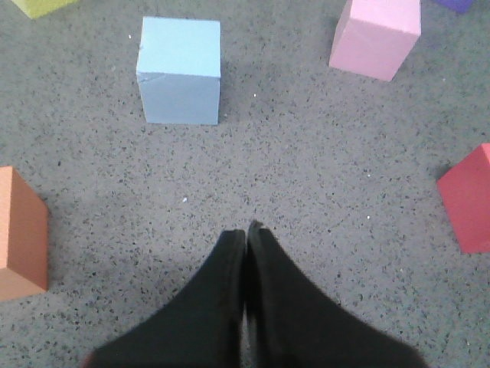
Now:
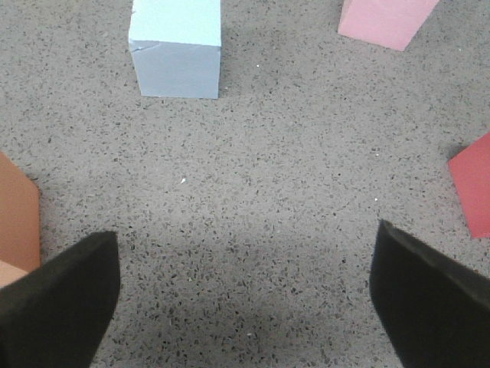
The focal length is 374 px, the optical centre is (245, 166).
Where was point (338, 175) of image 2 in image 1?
[332, 194]
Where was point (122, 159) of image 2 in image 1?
[127, 180]
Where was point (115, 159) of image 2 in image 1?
[120, 181]
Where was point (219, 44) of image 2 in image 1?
[219, 76]
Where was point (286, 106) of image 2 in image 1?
[282, 131]
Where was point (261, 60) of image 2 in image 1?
[258, 90]
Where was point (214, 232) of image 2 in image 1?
hidden
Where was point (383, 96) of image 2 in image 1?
[372, 122]
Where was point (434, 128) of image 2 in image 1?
[422, 151]
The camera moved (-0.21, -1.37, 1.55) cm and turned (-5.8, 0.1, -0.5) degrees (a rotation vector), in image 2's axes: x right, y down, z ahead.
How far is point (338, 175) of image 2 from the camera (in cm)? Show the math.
Same point in image 1: (332, 194)
Lens distortion: small
Without the rotation = (332, 194) rotated by (5.8, -0.1, 0.5) degrees = (331, 157)
Shift in y = 157 - 175 = -18 px
Pixels from centre = 157 - 166 = -9 px
Depth = (focal length × move down - pixels from centre × move ahead) / shift = (374 × (-1.37) - (-9) × 1.55) / (-18) = (-512.38 - (-13.95)) / (-18) = -498.43 / (-18) = 27.7 cm
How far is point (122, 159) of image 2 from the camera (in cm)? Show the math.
Same point in image 1: (127, 180)
Lens distortion: small
Without the rotation = (127, 180) rotated by (5.8, -0.1, 0.5) degrees = (126, 141)
Shift in y = 141 - 159 = -18 px
Pixels from centre = 141 - 166 = -25 px
Depth = (focal length × move down - pixels from centre × move ahead) / shift = (374 × (-1.37) - (-25) × 1.55) / (-18) = (-512.38 - (-38.75)) / (-18) = -473.63 / (-18) = 26.3 cm
